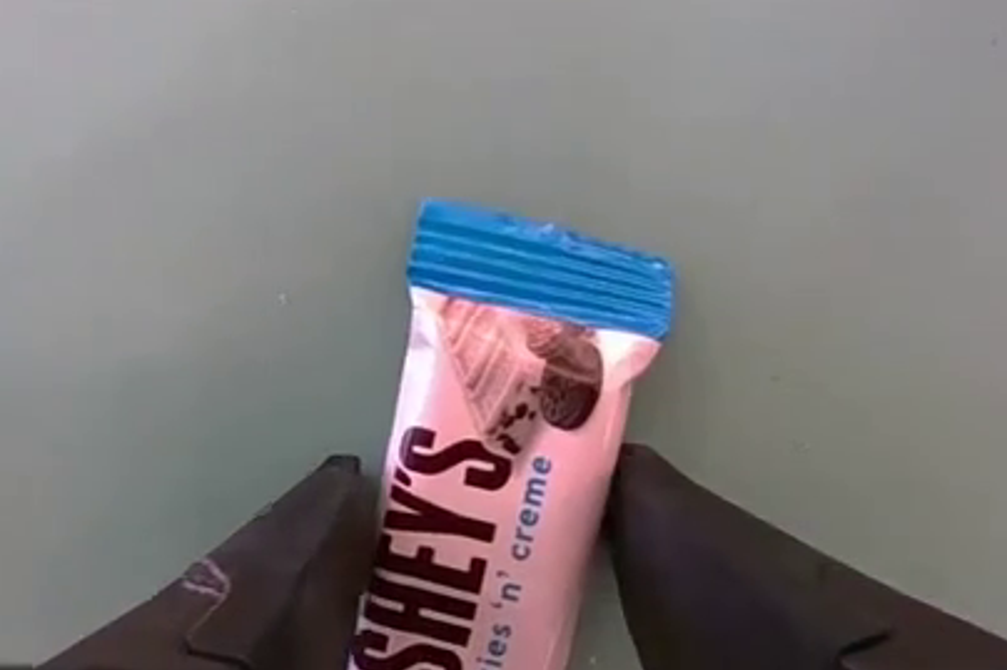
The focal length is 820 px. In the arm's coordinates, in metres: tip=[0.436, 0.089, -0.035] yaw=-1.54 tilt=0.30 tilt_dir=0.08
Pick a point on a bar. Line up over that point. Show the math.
Bar: at (492, 551)
Spot straight below the gripper: (506, 504)
Offset right in the image ≈ -0.003 m
Offset up in the image ≈ -0.002 m
Image right, in the arm's axes = (cos(yaw), sin(yaw)) = (cos(-1.54), sin(-1.54)) = (0.031, -1.000)
Image up, in the arm's axes = (-sin(yaw), cos(yaw)) = (1.000, 0.031)
Move = offset right · image right + offset up · image up = -0.003 · (0.031, -1.000) + (-0.002) · (1.000, 0.031) = (-0.002, 0.003) m
Target = tip + move = (0.436, 0.089) + (-0.002, 0.003) = (0.434, 0.092) m
Length of the move = √((-0.002)² + 0.003²) = 0.004 m
Already lined up (within 0.02 m)? 0.004 < 0.02, so yes
